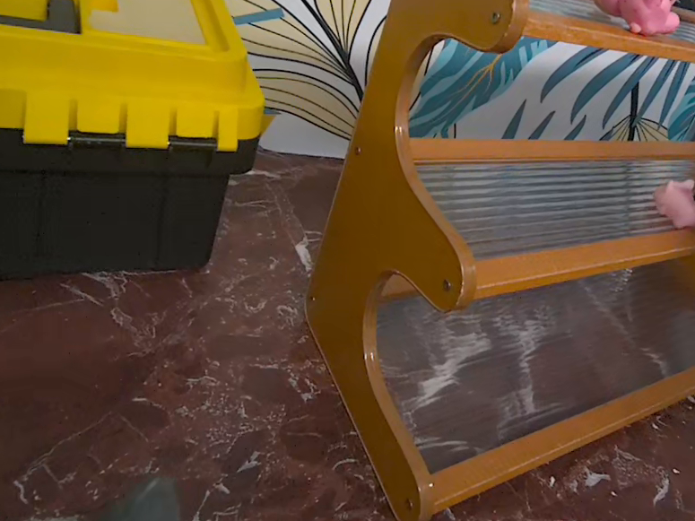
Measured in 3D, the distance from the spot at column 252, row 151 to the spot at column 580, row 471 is 33.9 centimeters.
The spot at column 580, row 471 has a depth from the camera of 47.4 centimeters.
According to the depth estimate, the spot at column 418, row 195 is 36.1 centimeters from the camera.
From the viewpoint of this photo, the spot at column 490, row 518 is 43.1 centimeters away.
